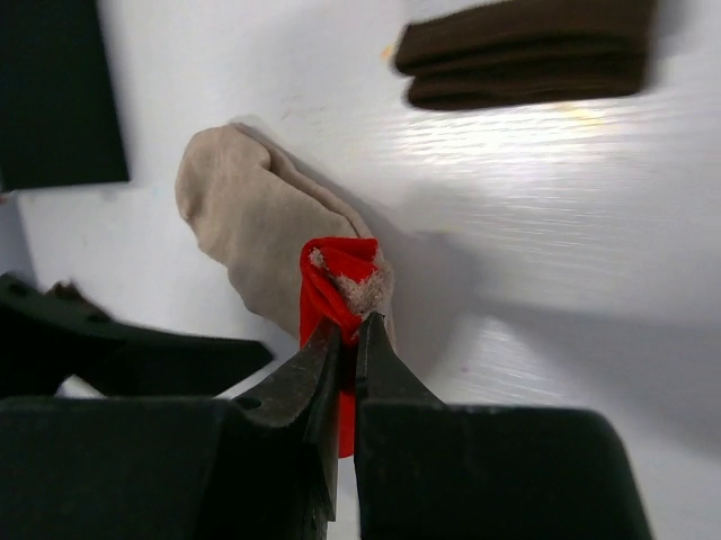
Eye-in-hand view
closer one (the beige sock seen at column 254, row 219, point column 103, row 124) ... The beige sock seen at column 254, row 219
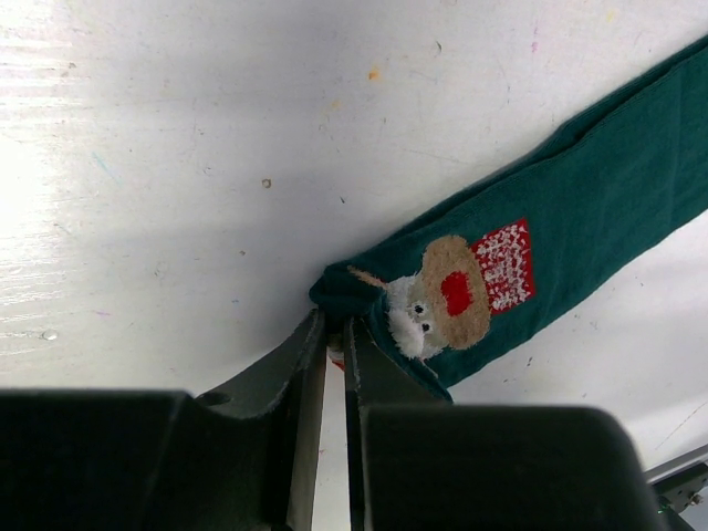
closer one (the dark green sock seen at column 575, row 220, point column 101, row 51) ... Point column 101, row 51
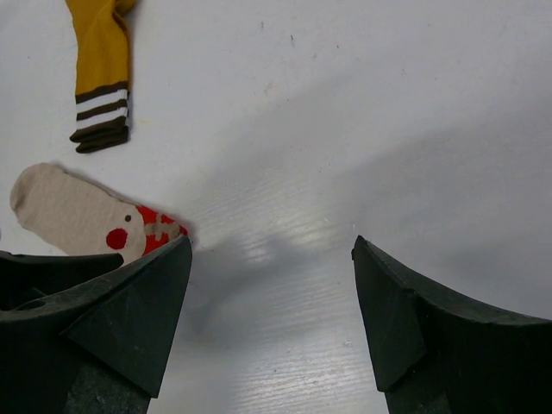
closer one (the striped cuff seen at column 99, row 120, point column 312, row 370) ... Point column 312, row 370
